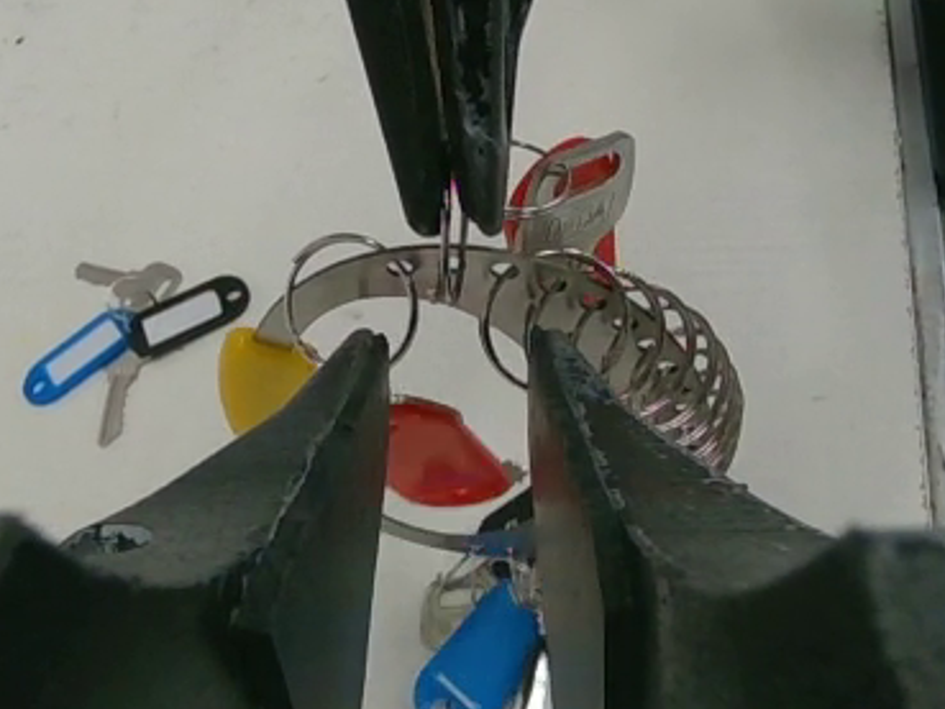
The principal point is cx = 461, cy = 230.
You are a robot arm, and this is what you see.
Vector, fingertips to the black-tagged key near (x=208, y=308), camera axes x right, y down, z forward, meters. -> [-0.096, 0.011, 0.230]
